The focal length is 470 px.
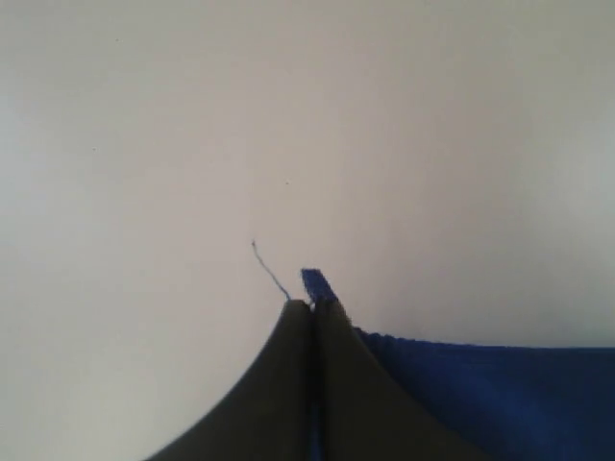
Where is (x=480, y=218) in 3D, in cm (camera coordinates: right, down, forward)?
(9.8, 0.5, 26.6)

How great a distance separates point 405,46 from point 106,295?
0.248 m

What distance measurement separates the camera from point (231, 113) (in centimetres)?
30.4

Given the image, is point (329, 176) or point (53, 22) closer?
point (329, 176)

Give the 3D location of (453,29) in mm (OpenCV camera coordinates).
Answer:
(105, -128, 338)

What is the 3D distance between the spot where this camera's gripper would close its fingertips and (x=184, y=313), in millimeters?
138

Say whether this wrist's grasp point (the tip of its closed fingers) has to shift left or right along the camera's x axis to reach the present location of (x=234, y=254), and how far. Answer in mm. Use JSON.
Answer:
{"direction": "left", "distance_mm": 40}

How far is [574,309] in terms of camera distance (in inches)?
9.42

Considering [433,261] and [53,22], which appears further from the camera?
[53,22]

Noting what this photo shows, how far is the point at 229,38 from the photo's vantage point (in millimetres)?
337

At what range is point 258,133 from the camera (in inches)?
11.67

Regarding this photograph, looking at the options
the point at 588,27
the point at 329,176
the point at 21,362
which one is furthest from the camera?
the point at 588,27

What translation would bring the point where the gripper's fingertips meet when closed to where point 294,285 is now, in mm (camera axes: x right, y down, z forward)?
(-8, 8, 128)

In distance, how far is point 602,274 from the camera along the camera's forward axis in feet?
0.817

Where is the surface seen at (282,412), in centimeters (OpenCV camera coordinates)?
(-0.4, 3.0, 7.1)

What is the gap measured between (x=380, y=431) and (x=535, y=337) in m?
0.197

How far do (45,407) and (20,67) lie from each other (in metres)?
0.228

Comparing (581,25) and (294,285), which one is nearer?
(294,285)

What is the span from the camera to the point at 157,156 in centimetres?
28.9

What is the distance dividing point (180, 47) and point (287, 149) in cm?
11.6

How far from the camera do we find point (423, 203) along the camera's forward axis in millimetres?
271

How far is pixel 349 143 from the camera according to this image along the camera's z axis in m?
0.292

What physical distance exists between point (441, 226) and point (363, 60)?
132 mm

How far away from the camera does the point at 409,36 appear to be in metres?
0.335

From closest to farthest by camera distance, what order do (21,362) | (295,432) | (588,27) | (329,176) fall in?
(295,432) < (21,362) < (329,176) < (588,27)

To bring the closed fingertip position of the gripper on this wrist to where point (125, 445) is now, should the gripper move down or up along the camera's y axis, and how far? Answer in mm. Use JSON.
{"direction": "down", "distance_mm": 72}

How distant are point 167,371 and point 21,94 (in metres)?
0.213
